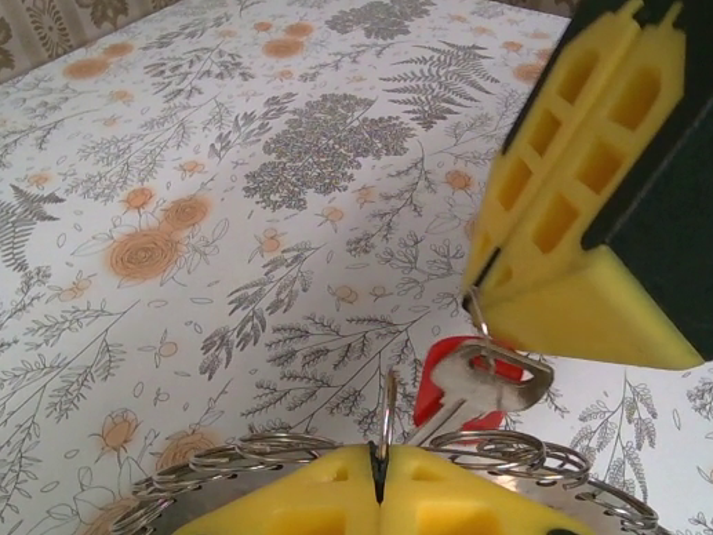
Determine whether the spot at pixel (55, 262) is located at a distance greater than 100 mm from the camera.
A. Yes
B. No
A
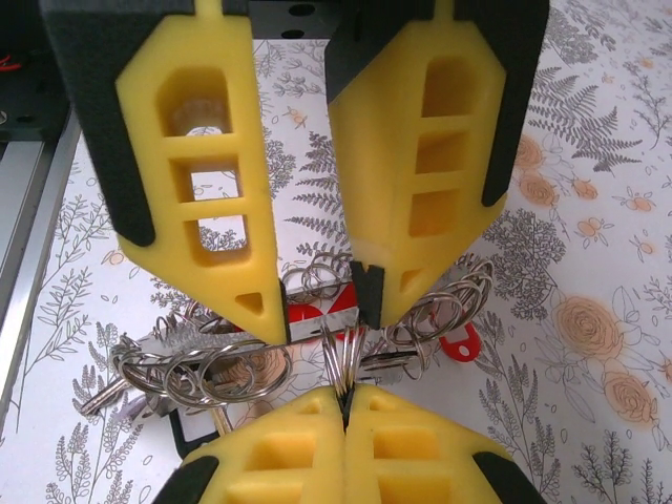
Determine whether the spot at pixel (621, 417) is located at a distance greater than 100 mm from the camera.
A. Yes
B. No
A
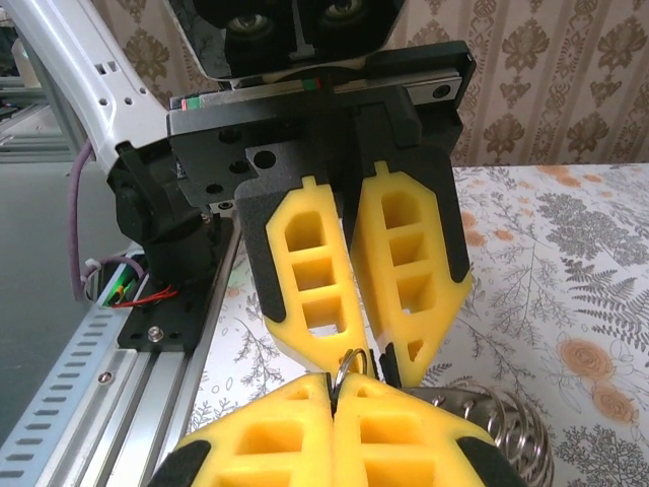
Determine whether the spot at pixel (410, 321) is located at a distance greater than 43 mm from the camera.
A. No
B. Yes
B
